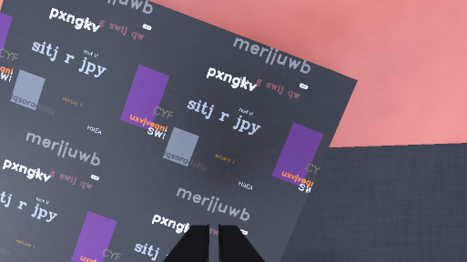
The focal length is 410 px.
Query: Which side of the fingers is the book on, and how far over (m)? Use signs: + is left.
Result: 0.040
Query: how far ahead along the gripper direction is the book
[m]
Result: 0.022
Query: You're looking through the wrist camera. How would you move to aim straight at the spot at column 232, row 191 (m)? Positive means left and up.
Result: [-0.008, 0.008]
Query: Where do I need to move, side to side and up and down, to be pointing at the spot at column 431, row 259 (m)? Positive means left and up.
Result: [-0.109, -0.037]
Query: Along the approach vector, what's the offset from the TCP to the spot at column 431, row 259 (m)?
Result: 0.041
Query: How far must the end effector move forward until its tips are level with the spot at column 232, row 191 (m)?
Result: 0.020
